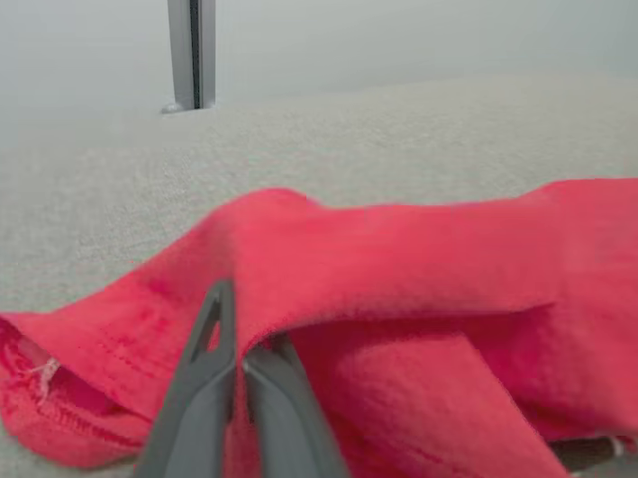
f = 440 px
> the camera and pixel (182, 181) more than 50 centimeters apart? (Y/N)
N
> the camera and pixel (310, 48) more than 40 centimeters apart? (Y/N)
Y
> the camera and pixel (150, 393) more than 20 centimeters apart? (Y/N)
N
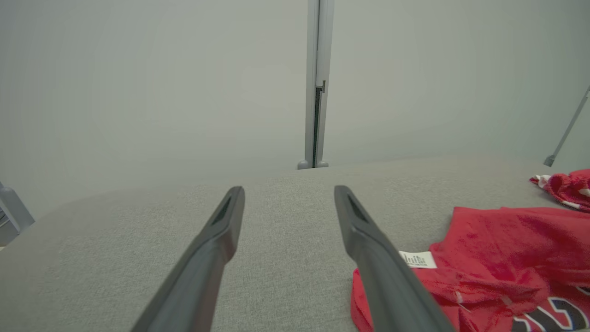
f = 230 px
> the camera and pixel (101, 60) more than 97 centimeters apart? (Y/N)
N
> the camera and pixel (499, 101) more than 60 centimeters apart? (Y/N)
Y
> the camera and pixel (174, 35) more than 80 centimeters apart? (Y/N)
N
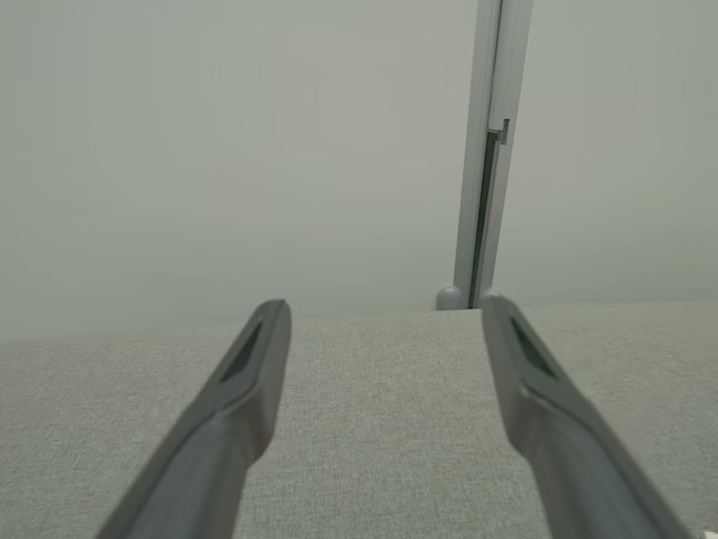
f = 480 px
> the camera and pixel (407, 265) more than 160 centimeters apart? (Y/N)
N
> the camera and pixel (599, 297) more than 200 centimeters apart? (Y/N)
N
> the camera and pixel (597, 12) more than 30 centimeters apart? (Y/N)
Y
